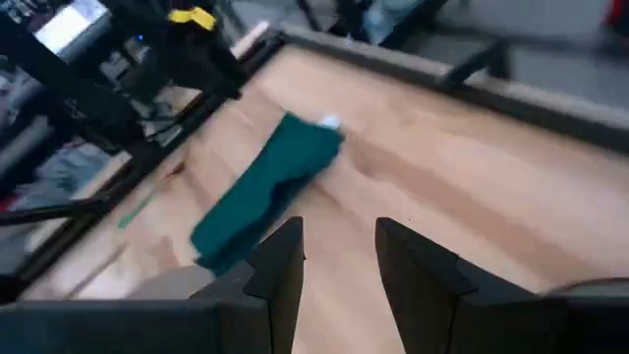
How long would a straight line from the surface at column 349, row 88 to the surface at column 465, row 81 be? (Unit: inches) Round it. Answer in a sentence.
Taking depth into account, the surface at column 349, row 88 and the surface at column 465, row 81 are 7 inches apart.
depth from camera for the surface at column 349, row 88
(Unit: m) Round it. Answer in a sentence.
The surface at column 349, row 88 lies at roughly 0.50 metres from the camera.
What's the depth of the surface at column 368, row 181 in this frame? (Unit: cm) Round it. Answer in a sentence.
The z-distance from the camera to the surface at column 368, row 181 is 38 centimetres.
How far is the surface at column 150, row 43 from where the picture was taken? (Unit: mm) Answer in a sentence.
The z-distance from the camera to the surface at column 150, row 43 is 320 millimetres.
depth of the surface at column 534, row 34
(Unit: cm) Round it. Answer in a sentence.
From the viewpoint of this photo, the surface at column 534, row 34 is 142 centimetres away.
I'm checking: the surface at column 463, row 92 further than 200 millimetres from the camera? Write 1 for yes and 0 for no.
1
